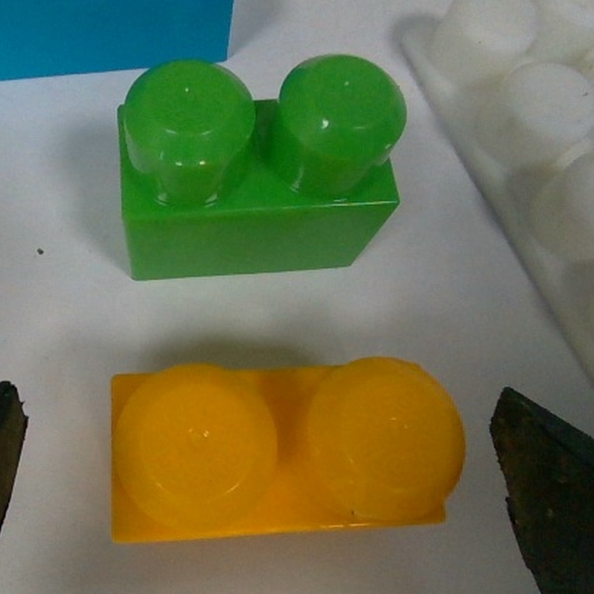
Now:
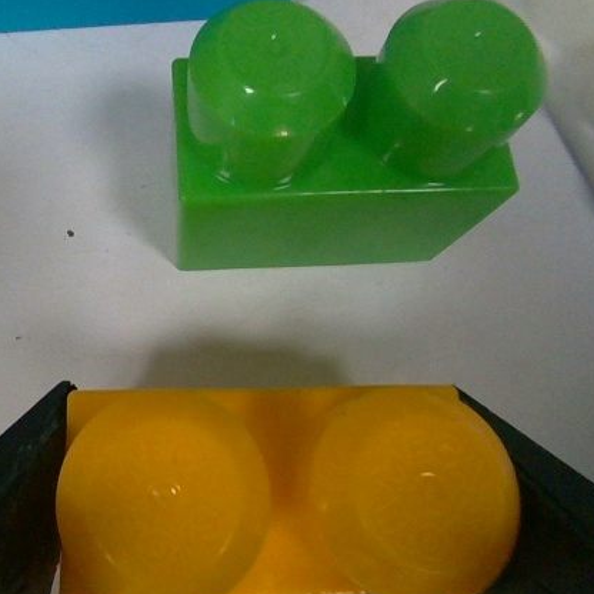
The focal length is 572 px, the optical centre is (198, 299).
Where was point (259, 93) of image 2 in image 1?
[179, 133]
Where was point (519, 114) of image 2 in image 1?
[387, 145]
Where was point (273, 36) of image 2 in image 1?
[187, 89]
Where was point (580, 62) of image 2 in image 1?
[473, 97]
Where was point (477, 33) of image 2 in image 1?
[346, 83]
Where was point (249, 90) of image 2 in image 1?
[170, 131]
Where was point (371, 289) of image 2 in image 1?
[299, 292]
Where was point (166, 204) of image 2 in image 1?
[123, 225]
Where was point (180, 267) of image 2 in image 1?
[134, 278]
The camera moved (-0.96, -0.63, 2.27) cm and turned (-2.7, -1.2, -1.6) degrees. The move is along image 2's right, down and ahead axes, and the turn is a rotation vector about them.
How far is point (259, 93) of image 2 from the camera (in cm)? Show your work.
Same point in image 1: (179, 133)
Lens distortion: small
With the camera's turn undone = (179, 133) rotated by (2.7, 1.2, 1.6) degrees = (196, 103)
Parallax in x = 196 - 259 = -63 px
Pixels from centre = 196 - 198 = -2 px
Depth = (focal length * move right - pixels from centre * move ahead) / parallax = (572 * (-0.96) - (-2) * 2.27) / (-63) = (-549.12 - (-4.54)) / (-63) = -544.58 / (-63) = 8.6 cm
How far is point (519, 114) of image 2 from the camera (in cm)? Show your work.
Same point in image 1: (387, 145)
Lens distortion: small
With the camera's turn undone = (387, 145) rotated by (2.7, 1.2, 1.6) degrees = (408, 120)
Parallax in x = 408 - 519 = -111 px
Pixels from centre = 408 - 198 = 210 px
Depth = (focal length * move right - pixels from centre * move ahead) / parallax = (572 * (-0.96) - 210 * 2.27) / (-111) = (-549.12 - 476.7) / (-111) = -1025.82 / (-111) = 9.2 cm
